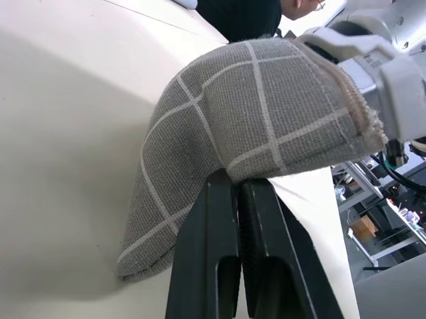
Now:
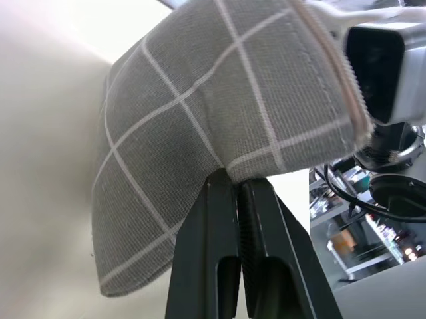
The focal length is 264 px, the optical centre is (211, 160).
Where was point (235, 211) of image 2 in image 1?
on the gripper
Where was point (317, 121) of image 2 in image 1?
moved
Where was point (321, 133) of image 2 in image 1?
moved
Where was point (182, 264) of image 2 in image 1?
on the gripper
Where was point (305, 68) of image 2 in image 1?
moved
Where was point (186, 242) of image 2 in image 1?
on the gripper
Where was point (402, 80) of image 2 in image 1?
out of view
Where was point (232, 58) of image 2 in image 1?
moved
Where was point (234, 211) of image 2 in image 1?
on the gripper
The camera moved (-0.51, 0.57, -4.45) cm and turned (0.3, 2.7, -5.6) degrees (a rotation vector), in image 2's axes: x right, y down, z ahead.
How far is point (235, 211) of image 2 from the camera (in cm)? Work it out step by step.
Match in image 1: it moves with the camera, so can't triangulate
Depth ≈ 6.8 cm
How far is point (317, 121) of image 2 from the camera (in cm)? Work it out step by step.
Match in image 1: it moved, so can't triangulate
Depth ≈ 7.5 cm
